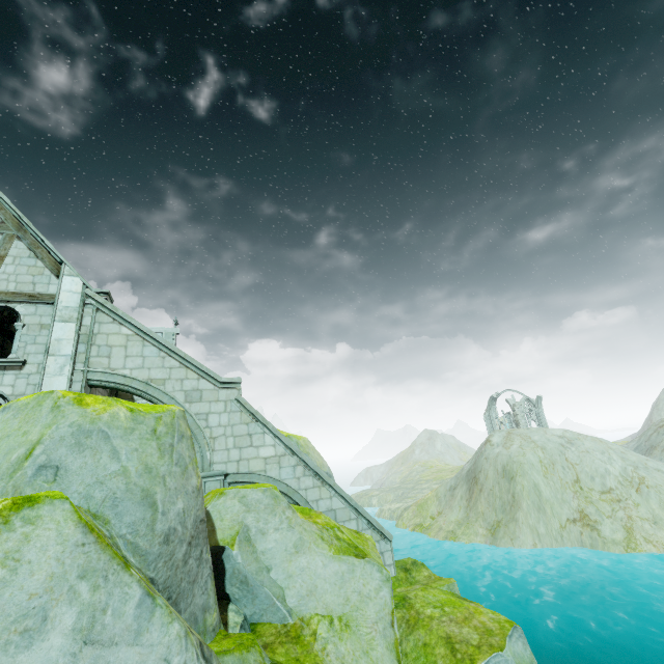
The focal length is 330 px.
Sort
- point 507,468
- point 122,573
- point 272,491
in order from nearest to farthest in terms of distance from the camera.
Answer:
1. point 122,573
2. point 272,491
3. point 507,468

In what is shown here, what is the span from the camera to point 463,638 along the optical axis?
710cm

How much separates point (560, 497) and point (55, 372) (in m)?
33.7

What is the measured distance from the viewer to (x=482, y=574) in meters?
25.5

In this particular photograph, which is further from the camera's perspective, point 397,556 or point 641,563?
point 397,556

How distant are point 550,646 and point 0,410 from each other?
28540 mm

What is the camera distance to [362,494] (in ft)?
187

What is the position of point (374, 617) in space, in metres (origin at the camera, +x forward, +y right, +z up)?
(7.34, 0.93, -6.32)

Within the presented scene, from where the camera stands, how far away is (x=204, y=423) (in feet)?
34.7

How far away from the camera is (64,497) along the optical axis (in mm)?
3270

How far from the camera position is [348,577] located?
25.7 ft

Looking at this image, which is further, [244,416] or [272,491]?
[244,416]

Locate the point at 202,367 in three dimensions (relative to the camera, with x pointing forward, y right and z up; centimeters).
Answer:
(1104, -429, -119)

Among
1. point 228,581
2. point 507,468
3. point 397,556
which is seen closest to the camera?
point 228,581

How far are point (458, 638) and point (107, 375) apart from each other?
1126 cm

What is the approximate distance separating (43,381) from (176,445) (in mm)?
6944

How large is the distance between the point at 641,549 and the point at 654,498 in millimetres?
4283

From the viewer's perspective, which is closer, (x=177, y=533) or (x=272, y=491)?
(x=177, y=533)

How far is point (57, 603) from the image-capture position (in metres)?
2.79

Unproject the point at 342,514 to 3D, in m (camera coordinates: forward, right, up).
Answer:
(11.12, 0.37, -6.10)

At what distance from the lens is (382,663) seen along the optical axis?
668 cm

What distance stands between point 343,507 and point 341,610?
3.93 m

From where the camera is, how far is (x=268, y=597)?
7.12m
